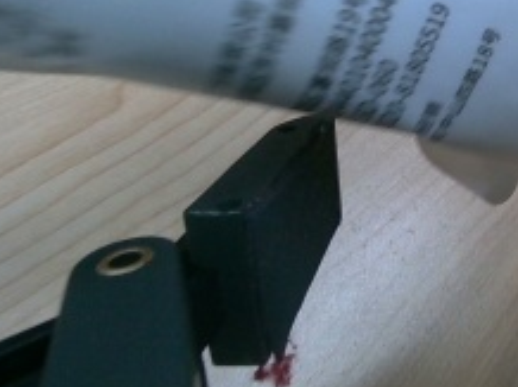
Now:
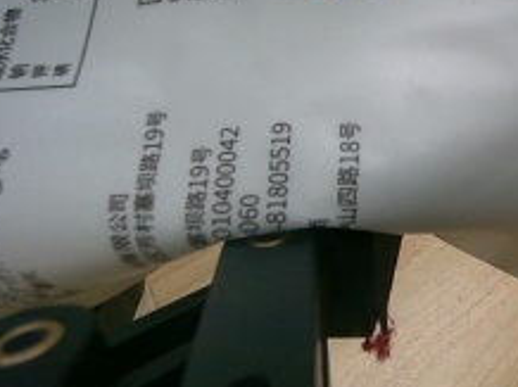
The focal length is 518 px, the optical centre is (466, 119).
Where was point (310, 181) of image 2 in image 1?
moved
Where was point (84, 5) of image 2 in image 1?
out of view
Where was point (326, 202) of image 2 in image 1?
moved
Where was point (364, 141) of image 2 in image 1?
moved
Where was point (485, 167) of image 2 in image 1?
moved
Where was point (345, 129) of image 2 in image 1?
moved
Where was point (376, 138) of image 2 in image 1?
moved
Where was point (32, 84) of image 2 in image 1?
out of view
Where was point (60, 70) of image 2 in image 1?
out of view
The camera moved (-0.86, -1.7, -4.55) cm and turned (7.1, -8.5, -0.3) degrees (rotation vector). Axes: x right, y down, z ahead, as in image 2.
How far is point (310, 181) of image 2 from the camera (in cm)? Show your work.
In image 1: it moved, so can't triangulate
Estimated depth ≈ 5.8 cm
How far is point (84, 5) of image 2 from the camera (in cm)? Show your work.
In image 1: out of view, so can't triangulate
Estimated depth ≈ 6.2 cm
